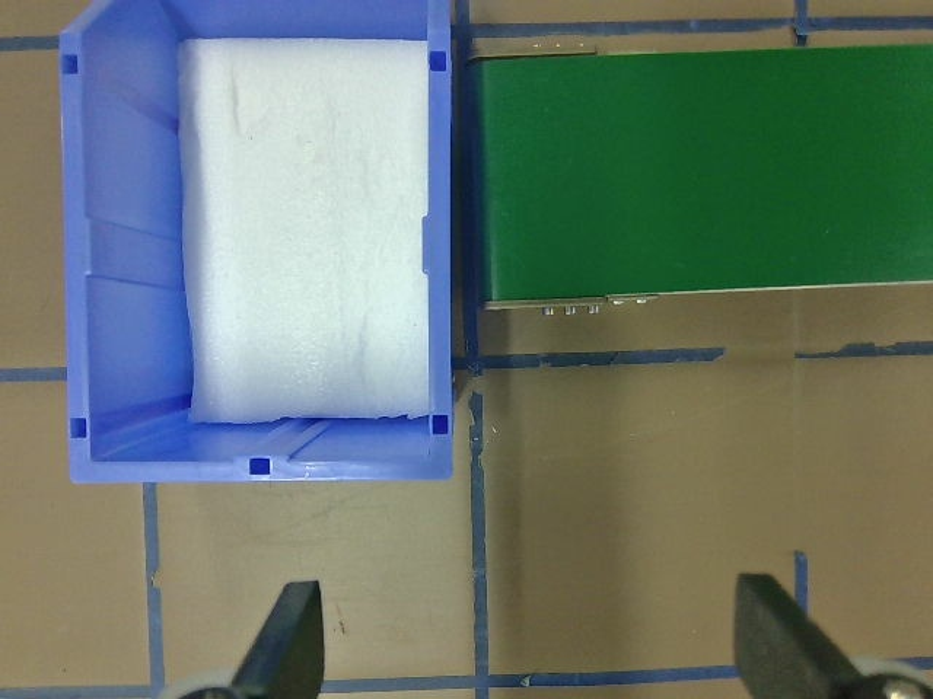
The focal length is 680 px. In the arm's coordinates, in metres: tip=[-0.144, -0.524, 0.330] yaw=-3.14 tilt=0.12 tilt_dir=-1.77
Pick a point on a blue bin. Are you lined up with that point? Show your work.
Blue bin: at (131, 433)
Going straight down, the gripper lands at: (481, 434)
Gap right in the picture ≈ -0.206 m
Gap up in the picture ≈ 0.016 m
Picture right, in the arm's axes = (cos(yaw), sin(yaw)) = (cos(-3.14), sin(-3.14)) = (-1.000, -0.002)
Picture up, in the arm's axes = (-sin(yaw), cos(yaw)) = (0.002, -1.000)
Move = gap right × picture right + gap up × picture up = -0.206 × (-1.000, -0.002) + 0.016 × (0.002, -1.000) = (0.206, -0.016) m
Target = tip + move = (-0.144, -0.524) + (0.206, -0.016) = (0.062, -0.540) m
Length of the move = √(0.206² + (-0.016)²) = 0.207 m
Lined up (within 0.02 m)? 0.207 ≥ 0.02, so no
